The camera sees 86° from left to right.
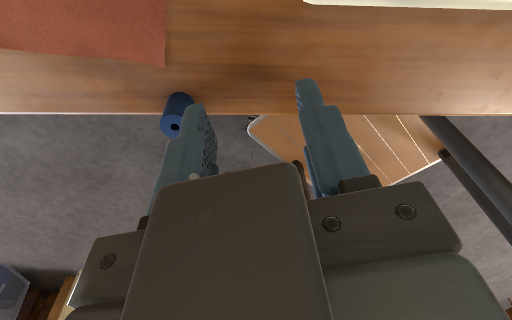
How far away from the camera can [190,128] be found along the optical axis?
13.2 cm

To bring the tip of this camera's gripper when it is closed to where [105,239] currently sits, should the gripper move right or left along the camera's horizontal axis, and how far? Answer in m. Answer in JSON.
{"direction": "left", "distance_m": 0.043}

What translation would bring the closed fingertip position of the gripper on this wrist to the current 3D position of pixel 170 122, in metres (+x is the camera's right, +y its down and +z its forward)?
(-0.075, -0.007, 0.088)

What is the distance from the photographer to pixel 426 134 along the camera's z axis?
1.122 m

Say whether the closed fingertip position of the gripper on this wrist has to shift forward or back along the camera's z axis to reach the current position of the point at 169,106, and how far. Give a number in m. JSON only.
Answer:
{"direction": "forward", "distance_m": 0.094}

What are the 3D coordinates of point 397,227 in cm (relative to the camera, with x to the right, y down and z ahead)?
(3.3, 1.6, 6.4)

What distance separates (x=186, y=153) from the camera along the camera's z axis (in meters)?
0.119

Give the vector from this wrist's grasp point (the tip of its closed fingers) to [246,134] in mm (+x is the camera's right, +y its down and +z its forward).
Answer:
(-42, -90, 1095)

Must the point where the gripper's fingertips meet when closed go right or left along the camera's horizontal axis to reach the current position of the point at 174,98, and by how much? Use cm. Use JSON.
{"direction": "left", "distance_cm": 7.6}

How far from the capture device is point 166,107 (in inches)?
9.92

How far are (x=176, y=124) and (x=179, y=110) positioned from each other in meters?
0.017

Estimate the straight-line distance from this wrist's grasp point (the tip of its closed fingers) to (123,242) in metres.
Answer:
0.099

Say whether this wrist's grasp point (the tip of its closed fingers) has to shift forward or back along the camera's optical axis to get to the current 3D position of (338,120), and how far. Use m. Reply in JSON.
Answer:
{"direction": "back", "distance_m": 0.045}

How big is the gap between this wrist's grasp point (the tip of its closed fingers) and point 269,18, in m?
0.115

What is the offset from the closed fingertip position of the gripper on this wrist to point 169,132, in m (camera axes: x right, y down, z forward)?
(-0.078, 0.002, 0.095)

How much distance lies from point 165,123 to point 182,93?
0.131 feet

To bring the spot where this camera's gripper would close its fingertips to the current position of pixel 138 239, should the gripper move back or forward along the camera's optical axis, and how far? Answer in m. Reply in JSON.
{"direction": "back", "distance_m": 0.078}

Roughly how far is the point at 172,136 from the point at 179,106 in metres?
0.029

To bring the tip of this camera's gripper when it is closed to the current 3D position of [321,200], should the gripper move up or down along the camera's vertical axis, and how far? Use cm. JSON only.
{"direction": "down", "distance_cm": 3.8}

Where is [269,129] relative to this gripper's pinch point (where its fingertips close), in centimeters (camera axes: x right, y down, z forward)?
(5.4, -9.2, 90.8)
